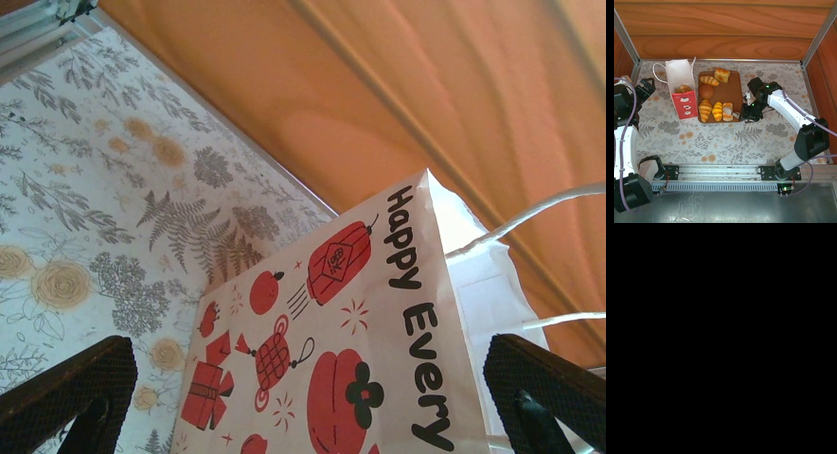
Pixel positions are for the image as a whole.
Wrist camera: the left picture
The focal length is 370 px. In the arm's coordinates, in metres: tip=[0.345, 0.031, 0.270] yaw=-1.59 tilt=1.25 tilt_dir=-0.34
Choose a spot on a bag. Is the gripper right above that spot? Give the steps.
Bag: at (360, 359)
Where the gripper would land: (45, 448)
Offset right in the picture ≈ 0.090 m
Offset up in the picture ≈ 0.032 m
Picture right, in the arm's axes = (cos(yaw), sin(yaw)) = (cos(-1.59), sin(-1.59)) = (-0.019, -1.000)
Picture up, in the arm's axes = (-sin(yaw), cos(yaw)) = (1.000, -0.019)
Move = offset right · picture right + offset up · picture up = 0.090 · (-0.019, -1.000) + 0.032 · (1.000, -0.019) = (0.030, -0.091) m
Target = tip + move = (0.345, 0.031) + (0.030, -0.091) = (0.375, -0.060) m
Length of the move = √(0.030² + (-0.091)²) = 0.096 m
Lined up (within 0.02 m)? 0.096 ≥ 0.02, so no
